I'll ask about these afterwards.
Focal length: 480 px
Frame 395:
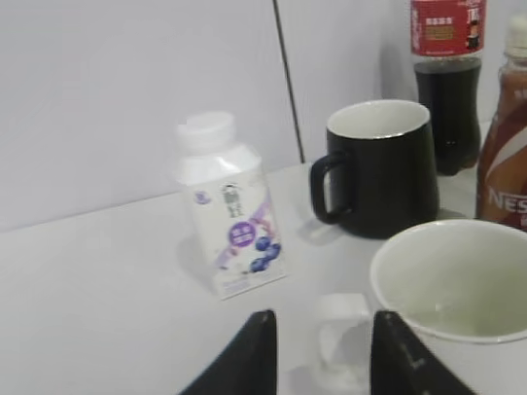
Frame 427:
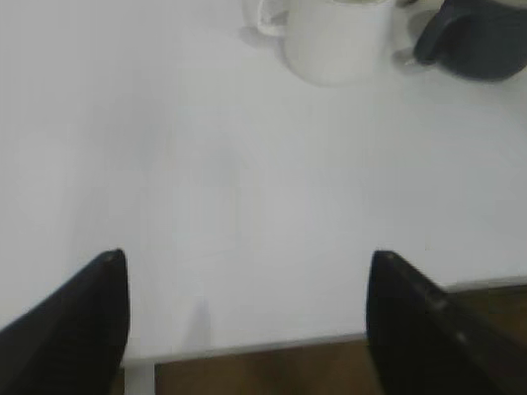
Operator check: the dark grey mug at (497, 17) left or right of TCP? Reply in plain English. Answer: Right, I think.
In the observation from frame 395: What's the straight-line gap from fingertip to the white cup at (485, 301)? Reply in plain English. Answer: Looks like 0.147 metres.
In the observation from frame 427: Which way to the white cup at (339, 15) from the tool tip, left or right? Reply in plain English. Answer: I'd say right.
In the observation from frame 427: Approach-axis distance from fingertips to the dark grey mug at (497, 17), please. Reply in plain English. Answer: 0.307 metres in the pointing direction.
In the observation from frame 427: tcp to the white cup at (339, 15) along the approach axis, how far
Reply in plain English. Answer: 0.294 metres from the fingertips.
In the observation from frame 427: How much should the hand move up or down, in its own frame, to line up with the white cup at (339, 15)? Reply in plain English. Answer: The white cup at (339, 15) is 0.041 metres up.
